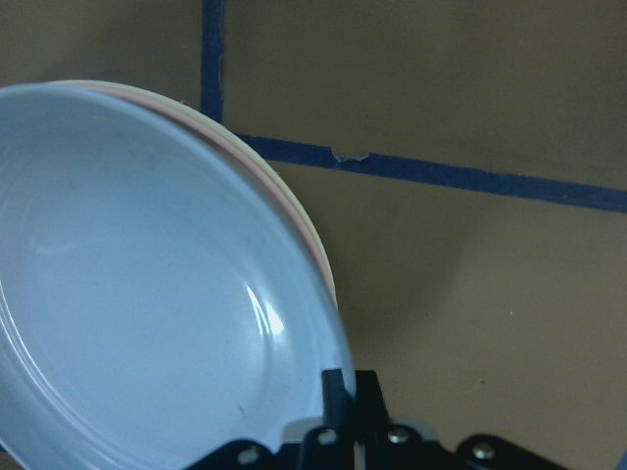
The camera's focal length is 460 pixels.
the point at (333, 253) vs the point at (376, 23) closest:
The point at (376, 23)
which nearer the point at (507, 446) or the point at (409, 266):
The point at (507, 446)
distance from the point at (507, 446) to the point at (447, 408):
15.5 cm
the point at (183, 25) observed depth:
18.5 cm
the point at (376, 23) ↔ the point at (409, 266) distance:
10.8 cm
